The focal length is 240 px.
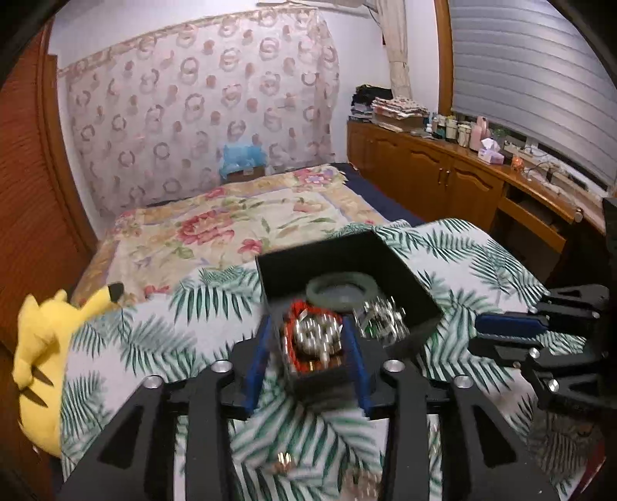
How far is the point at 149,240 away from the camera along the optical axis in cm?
89.7

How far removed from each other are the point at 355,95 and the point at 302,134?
63.0cm

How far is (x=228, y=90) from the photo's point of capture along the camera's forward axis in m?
1.409

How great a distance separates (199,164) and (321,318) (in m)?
1.923

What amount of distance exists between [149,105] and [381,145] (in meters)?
1.850

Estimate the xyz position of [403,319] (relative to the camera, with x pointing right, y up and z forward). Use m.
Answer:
(0.092, -0.055, 0.211)

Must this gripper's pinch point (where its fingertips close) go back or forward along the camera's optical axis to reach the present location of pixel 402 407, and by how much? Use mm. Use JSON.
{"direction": "back", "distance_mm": 75}

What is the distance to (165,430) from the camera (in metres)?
0.050

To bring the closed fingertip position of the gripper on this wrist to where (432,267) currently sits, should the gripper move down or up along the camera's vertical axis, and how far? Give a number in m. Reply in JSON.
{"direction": "up", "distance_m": 0.028}

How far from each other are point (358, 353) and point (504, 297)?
0.280 meters

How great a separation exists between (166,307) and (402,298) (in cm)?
26.5

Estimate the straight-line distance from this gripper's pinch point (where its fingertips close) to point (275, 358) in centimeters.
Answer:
9.4

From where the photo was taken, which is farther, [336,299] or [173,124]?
[173,124]

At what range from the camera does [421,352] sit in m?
0.197

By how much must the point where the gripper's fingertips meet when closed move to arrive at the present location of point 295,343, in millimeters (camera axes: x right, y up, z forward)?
(-9, -28, 46)

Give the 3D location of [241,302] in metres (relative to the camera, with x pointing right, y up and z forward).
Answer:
(-0.074, -0.045, 0.254)

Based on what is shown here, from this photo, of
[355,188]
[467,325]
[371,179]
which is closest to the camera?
[467,325]

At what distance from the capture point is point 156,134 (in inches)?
53.61

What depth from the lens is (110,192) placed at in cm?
142.9

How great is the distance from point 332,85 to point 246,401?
2230mm

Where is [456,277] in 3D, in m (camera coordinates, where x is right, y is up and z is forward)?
(0.192, -0.020, 0.266)

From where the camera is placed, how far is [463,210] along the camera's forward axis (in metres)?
1.124

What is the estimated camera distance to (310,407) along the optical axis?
16.7 centimetres

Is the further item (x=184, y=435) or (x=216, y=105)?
(x=216, y=105)

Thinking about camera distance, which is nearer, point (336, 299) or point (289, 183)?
point (336, 299)

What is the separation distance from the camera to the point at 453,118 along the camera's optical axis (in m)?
1.286

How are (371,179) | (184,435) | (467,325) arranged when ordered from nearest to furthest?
(184,435) < (467,325) < (371,179)
